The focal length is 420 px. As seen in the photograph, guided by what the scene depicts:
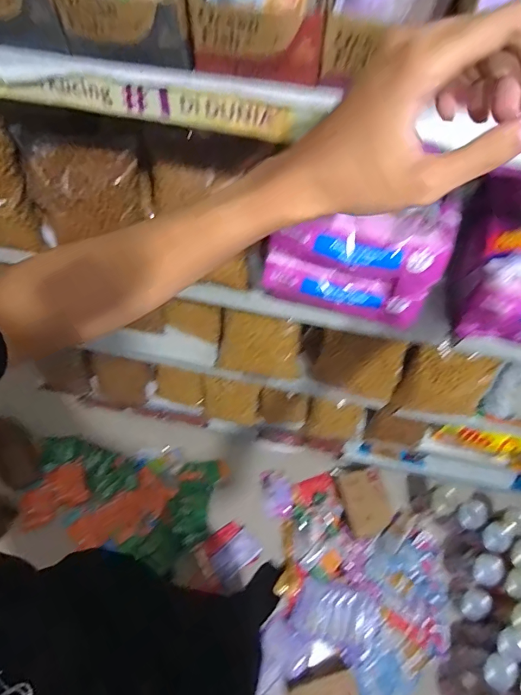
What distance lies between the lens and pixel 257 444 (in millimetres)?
1324

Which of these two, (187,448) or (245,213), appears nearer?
(245,213)

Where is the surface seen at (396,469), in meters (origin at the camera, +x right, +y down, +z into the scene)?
(0.417, 0.372, 1.283)

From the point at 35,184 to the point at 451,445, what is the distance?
1006 millimetres

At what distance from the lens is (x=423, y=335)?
60.4 centimetres

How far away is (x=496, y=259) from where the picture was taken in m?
0.495

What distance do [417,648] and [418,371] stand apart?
86.2 cm

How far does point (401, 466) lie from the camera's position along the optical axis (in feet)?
4.145

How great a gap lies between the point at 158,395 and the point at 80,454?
427 mm

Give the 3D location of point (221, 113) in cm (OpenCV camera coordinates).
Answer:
(-3.3, -19.7, 35.4)

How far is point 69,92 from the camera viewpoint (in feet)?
1.210

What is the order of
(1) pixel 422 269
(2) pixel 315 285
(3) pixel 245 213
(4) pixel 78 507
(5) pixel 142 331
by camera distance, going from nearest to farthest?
(3) pixel 245 213, (1) pixel 422 269, (2) pixel 315 285, (5) pixel 142 331, (4) pixel 78 507

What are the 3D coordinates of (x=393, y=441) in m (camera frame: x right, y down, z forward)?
(0.340, 0.241, 1.073)

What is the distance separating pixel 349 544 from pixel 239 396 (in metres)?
0.575

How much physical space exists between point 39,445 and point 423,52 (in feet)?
4.639

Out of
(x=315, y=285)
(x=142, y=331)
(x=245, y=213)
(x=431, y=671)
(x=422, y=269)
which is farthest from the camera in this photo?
(x=431, y=671)

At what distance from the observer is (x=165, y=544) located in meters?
1.222

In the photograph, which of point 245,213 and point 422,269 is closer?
point 245,213

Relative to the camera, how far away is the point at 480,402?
79.1cm

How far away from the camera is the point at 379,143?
0.212 meters

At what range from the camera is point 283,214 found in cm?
25.1

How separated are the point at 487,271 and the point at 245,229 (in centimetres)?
36.6
